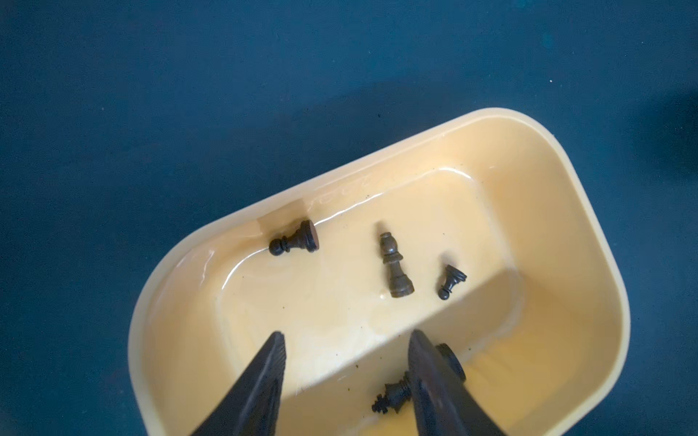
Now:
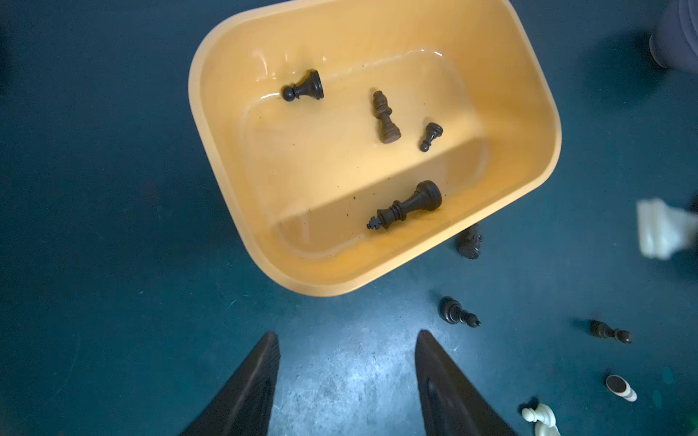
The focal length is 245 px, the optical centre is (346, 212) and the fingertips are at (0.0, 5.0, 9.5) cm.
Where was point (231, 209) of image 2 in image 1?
out of view
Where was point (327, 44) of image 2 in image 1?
[323, 193]
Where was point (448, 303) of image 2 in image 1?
out of view
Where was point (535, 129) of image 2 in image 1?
[594, 303]
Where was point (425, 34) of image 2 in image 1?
[446, 153]
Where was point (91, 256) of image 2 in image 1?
out of view
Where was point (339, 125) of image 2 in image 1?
[338, 275]
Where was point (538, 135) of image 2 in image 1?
[595, 310]
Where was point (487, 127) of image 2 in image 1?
[521, 260]
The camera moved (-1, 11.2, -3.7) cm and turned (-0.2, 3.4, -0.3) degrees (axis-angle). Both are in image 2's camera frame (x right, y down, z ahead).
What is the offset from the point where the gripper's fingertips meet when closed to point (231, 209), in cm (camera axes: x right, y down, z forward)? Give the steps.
In image 1: out of view, so can't triangulate
Depth by eye ~ 12.9 cm
Right of the camera = (x - centre x) * depth / focal length = (231 - 346) * 12.9 / 245 = -6.1 cm
Down from the camera = (y - centre y) * depth / focal length = (209 - 212) * 12.9 / 245 = -0.2 cm
Offset = (right, down, depth) - fingertips = (-6.1, -0.2, 12.9) - (0.0, 5.0, 9.5) = (-6.1, -5.2, 3.4) cm
Between the fingers? no
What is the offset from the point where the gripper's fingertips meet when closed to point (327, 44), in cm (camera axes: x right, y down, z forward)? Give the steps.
In image 1: (323, 193)
Lens distortion: small
Without the rotation = (323, 193) rotated by (0.2, -3.4, 0.3) degrees = (308, 192)
Parallax in y = 192 - 44 = 148 px
Pixels from centre = 192 - 212 = -20 px
Depth = (focal length * move down - pixels from centre * move ahead) / parallax = (245 * 11.2 - (-20) * (-3.7)) / 148 = (2744 - 74) / 148 = 2670 / 148 = 18.0 cm
Right of the camera ~ -1.4 cm
Down from the camera ~ -11.6 cm
Offset = (right, down, depth) - fingertips = (-1.4, -11.6, 18.0) - (0.0, 5.0, 9.5) = (-1.4, -16.6, 8.5) cm
Between the fingers? no
